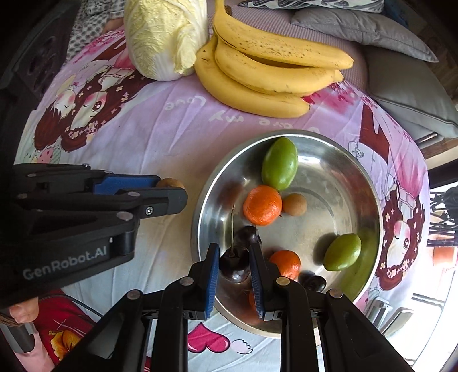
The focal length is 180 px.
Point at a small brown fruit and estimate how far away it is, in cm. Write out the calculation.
Pixel: (294, 203)
Edge pixels: (294, 193), (294, 216)
Apparent size = 216 - 193 = 23 px
Actual size ≈ 2.5 cm
Distance from the camera = focal length × actual size / apparent size = 180 × 2.5 / 23 = 19.6 cm
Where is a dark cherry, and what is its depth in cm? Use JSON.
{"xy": [315, 283], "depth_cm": 16.8}
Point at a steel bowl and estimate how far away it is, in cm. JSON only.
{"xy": [337, 189], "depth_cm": 20.4}
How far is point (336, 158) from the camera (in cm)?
18.7
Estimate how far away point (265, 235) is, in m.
0.194
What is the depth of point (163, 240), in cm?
18.4
